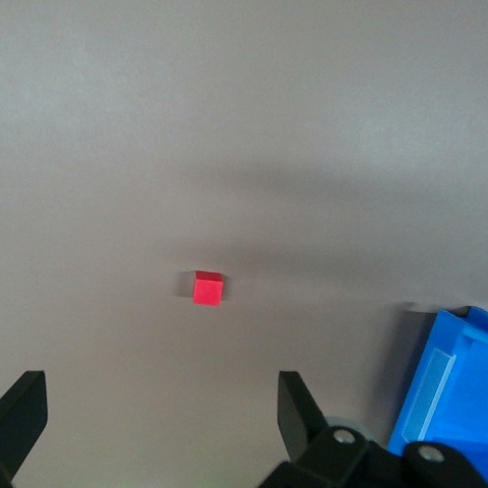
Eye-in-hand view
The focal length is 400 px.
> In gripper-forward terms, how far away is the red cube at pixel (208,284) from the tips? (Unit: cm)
about 35.1 centimeters
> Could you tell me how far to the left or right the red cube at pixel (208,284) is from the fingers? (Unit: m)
right by 0.037 meters
